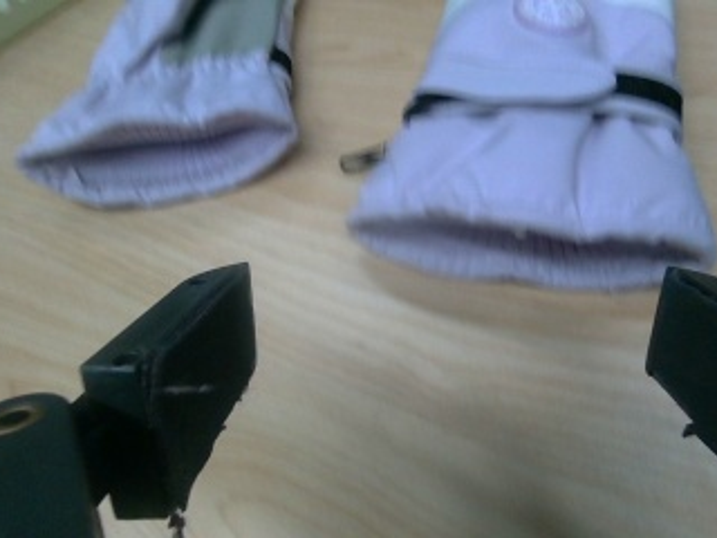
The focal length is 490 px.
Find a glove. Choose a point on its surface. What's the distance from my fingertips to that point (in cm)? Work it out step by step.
Where the fingertips would meet: pixel (441, 297), depth ≈ 11.2 cm
Glove: pixel (173, 128), depth ≈ 20.2 cm
Forward = object depth − fingertip depth = 20.2 − 11.2 = 9.0 cm
Right of the fingertips ≈ -10.4 cm
Down from the fingertips ≈ -6.5 cm
Distance = √(forward² + right² + down²) = √(9.0² + (-10.4)² + (-6.5)²) = 15.2 cm
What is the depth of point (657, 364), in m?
0.091
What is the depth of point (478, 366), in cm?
15.5
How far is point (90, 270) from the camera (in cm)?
20.3
